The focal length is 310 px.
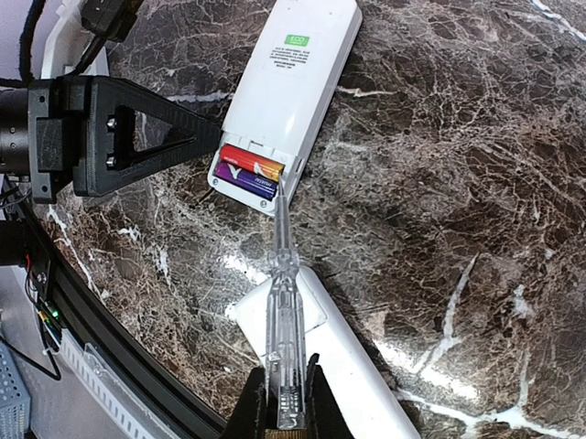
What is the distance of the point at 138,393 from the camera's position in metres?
0.235

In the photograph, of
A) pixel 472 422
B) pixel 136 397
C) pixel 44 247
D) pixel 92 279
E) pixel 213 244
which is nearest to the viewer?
pixel 472 422

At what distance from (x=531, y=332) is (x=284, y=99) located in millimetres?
184

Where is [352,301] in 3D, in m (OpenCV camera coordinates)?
(0.037, 0.044, 0.162)

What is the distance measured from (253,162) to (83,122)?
0.098 metres

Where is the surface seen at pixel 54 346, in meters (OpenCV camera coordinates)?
(-0.300, 0.165, 0.311)

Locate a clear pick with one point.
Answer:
(276, 303)

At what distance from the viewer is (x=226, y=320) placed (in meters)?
0.196

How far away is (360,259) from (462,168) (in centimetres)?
7.2

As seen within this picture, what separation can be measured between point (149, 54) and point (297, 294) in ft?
0.832

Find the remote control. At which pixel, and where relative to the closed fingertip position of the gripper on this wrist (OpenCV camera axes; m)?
(293, 74), offset (0.005, -0.132, 0.067)

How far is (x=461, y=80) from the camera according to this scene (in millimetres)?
139

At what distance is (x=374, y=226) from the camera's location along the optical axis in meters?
0.159

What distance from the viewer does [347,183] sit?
16.6cm

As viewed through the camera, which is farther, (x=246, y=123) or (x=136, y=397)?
(x=136, y=397)

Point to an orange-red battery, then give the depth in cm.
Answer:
[252, 165], 17.3 cm

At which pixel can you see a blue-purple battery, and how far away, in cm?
[248,186], 17.5 cm

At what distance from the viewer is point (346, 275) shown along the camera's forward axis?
165 millimetres

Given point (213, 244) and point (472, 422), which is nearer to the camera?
point (472, 422)

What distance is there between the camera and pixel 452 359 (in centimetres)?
13.8

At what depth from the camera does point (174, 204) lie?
21.7 centimetres
